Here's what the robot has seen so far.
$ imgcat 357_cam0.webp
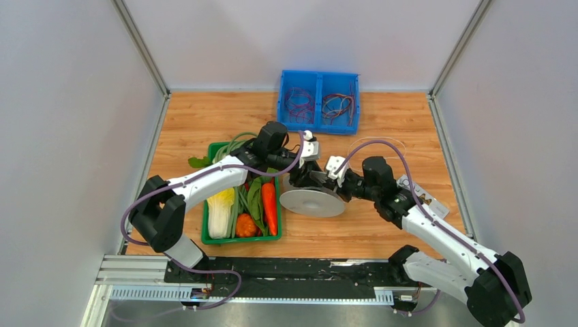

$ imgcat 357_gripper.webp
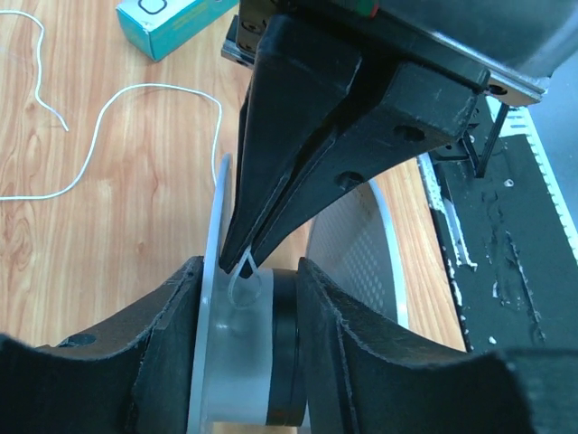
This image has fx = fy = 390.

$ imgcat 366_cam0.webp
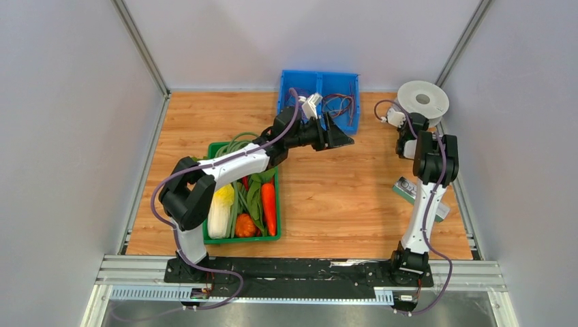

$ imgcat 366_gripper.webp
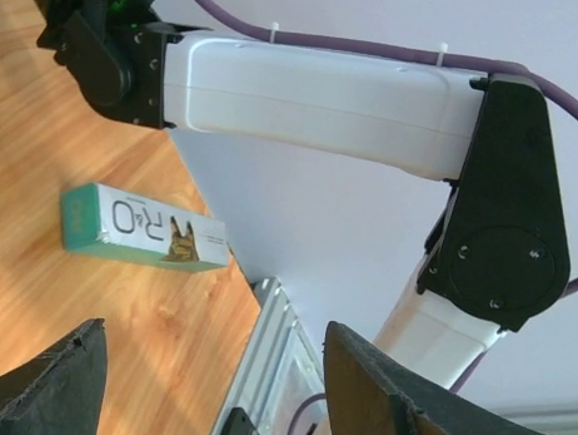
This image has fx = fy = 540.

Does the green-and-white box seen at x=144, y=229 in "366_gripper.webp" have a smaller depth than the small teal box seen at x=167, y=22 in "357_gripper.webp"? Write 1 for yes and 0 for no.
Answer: 0
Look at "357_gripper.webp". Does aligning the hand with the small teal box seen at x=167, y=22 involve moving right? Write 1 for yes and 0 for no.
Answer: 0
